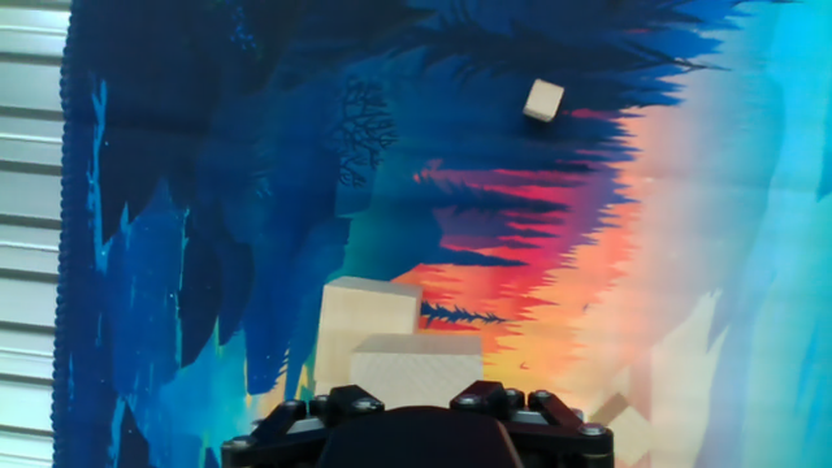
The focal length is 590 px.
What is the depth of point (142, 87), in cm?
43.2
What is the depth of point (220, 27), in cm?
42.6
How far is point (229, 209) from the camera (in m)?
0.43
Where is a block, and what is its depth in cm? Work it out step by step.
Position in the image: (547, 92)
Edge pixels: (537, 119), (550, 84)
Size in pixels = sqrt((550 - 537)^2 + (119 - 84)^2) = 37 px
Actual size: about 2.4 cm
Depth = focal length * actual size / size in pixels = 590 * 2.4 / 37 = 38.3 cm
